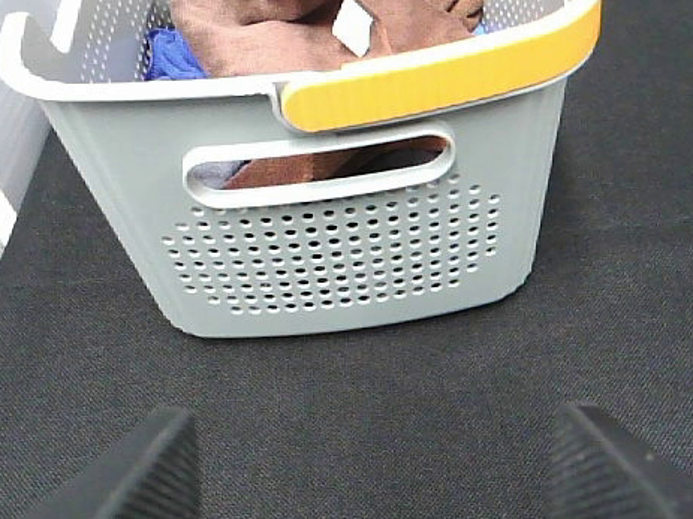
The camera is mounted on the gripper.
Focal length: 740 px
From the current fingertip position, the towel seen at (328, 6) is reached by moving 23 millimetres to the left, 57 millimetres up and 445 millimetres forward.
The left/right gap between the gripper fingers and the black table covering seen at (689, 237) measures 204 millimetres to the right.
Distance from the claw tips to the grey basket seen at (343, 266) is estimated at 269 millimetres.
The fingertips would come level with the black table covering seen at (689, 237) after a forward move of 337 millimetres.
